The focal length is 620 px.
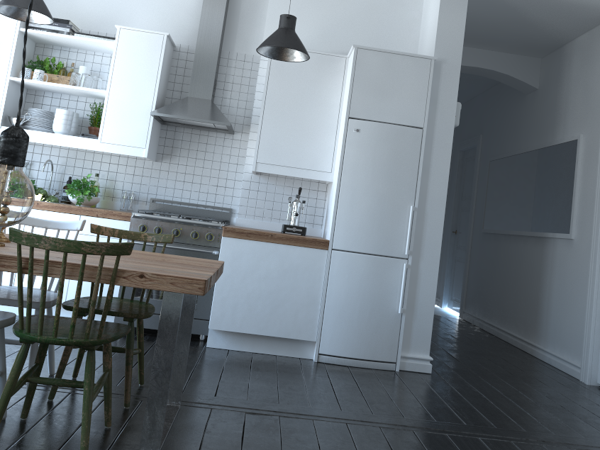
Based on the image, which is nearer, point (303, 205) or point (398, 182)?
point (398, 182)

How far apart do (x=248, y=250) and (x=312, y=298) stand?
1.92ft

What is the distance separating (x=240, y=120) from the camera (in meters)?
5.44

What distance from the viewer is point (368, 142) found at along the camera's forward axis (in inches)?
182

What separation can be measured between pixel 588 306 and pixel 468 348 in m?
1.30

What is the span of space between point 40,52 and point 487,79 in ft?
17.3

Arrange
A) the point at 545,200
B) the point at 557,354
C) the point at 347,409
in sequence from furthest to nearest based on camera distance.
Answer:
the point at 545,200 > the point at 557,354 > the point at 347,409

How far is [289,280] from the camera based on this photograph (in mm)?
4642

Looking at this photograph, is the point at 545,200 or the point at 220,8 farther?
the point at 545,200

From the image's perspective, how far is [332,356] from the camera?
4.65m

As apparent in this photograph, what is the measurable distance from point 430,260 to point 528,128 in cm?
290

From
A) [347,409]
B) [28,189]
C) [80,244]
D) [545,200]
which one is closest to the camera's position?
[28,189]

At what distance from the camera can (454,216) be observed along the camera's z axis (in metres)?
9.28

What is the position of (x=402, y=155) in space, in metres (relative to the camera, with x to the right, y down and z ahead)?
(0.77, -0.52, 4.65)

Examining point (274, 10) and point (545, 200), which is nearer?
point (274, 10)

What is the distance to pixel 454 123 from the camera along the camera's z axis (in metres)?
4.76

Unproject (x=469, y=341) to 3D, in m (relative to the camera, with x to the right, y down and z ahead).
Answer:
(1.74, 1.18, 6.53)

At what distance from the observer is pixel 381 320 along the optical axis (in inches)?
183

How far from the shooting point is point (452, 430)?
134 inches

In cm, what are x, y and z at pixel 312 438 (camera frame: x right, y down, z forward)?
(6, 99, 304)

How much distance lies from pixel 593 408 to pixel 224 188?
3.26m

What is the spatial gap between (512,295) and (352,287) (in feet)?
9.57

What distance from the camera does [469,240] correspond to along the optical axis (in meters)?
8.34
